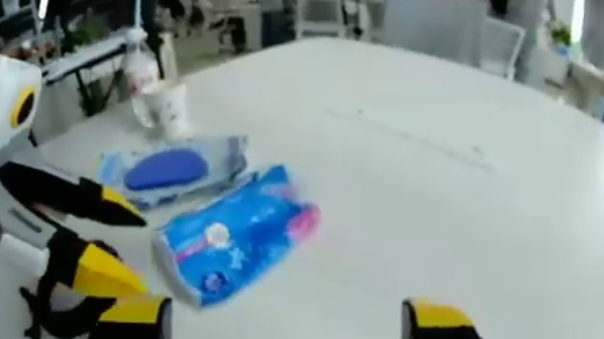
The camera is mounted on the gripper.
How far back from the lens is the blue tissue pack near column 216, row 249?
8.9 inches
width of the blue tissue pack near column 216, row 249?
2.9 inches
